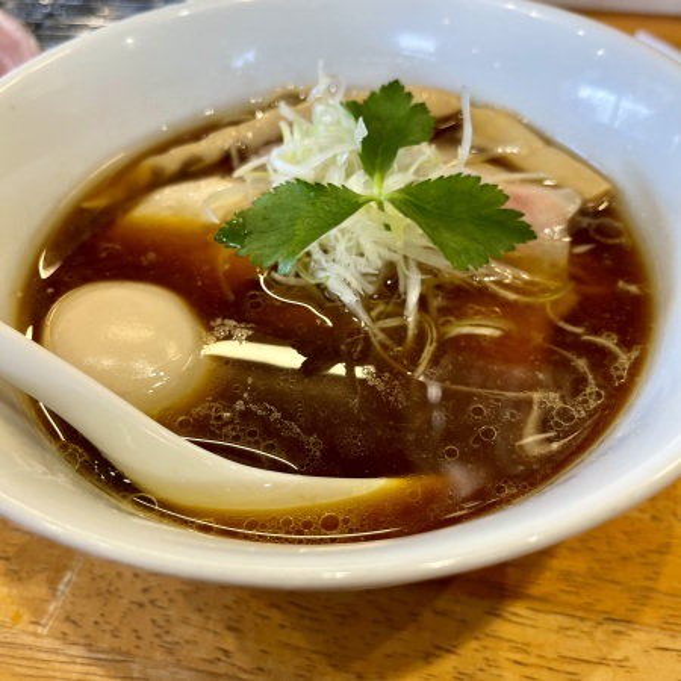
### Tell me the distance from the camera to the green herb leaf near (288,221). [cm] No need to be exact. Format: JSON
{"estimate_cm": 31}

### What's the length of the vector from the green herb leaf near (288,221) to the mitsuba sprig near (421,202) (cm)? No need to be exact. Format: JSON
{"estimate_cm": 4}

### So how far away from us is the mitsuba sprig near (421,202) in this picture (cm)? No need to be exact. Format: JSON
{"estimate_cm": 31}

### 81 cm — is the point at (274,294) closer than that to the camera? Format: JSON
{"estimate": true}

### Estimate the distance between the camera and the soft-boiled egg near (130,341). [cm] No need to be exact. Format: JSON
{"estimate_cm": 31}

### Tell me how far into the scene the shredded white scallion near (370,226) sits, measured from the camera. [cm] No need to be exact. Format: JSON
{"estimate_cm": 32}

